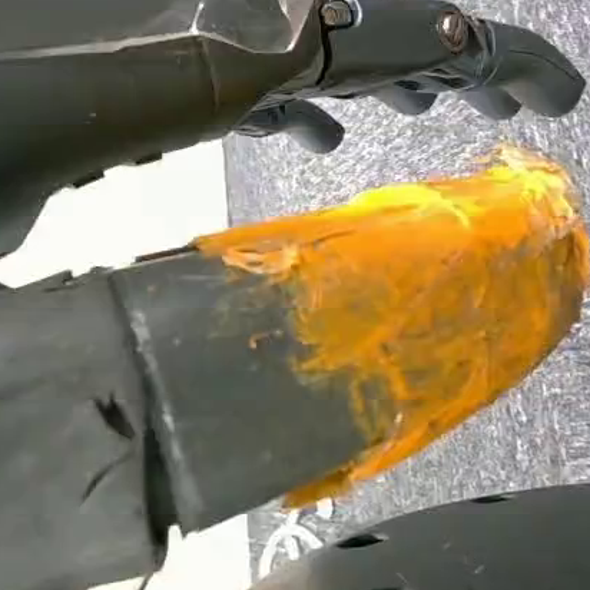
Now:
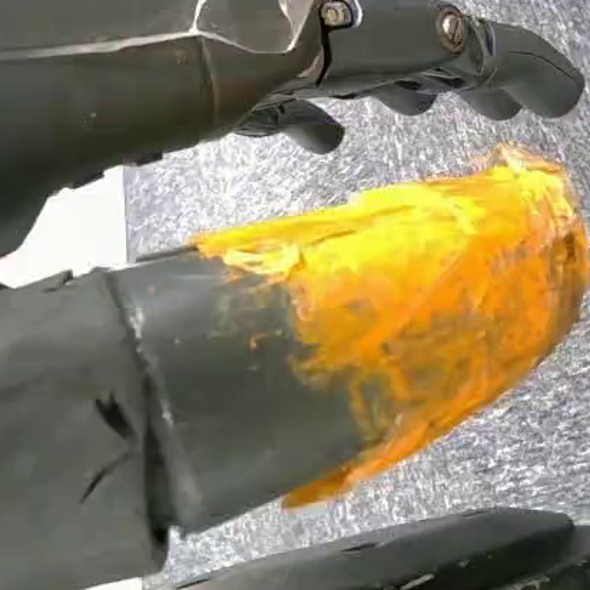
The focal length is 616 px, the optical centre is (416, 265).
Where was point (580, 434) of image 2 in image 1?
out of view
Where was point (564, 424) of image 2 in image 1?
out of view
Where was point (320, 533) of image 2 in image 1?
hidden
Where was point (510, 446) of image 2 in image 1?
out of view
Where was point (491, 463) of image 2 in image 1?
out of view
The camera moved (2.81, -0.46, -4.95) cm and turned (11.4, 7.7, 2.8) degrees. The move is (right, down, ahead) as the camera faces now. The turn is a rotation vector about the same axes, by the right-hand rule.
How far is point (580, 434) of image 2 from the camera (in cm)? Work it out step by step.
Match in image 1: out of view, so can't triangulate
Depth by eye ≈ 61.8 cm
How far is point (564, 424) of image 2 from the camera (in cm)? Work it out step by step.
Match in image 1: out of view, so can't triangulate
Depth by eye ≈ 63.2 cm
